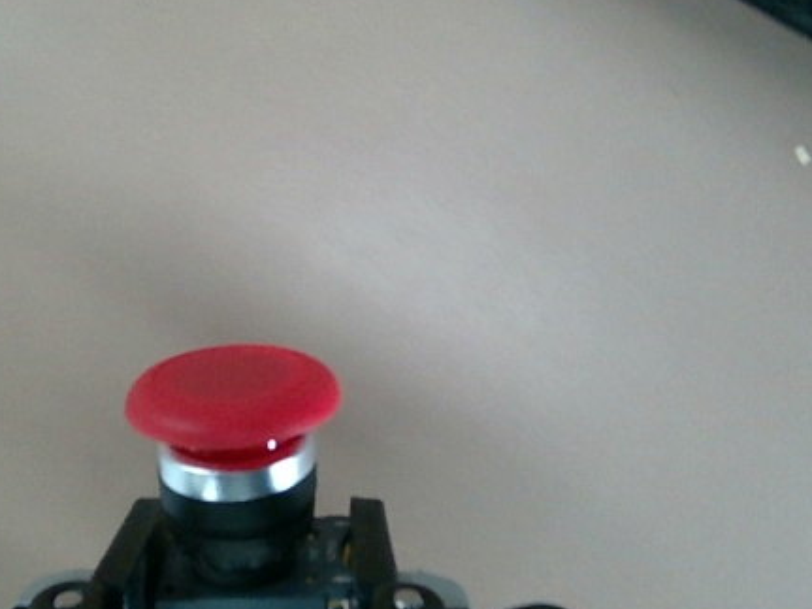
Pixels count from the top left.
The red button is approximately 3.8 cm in width.
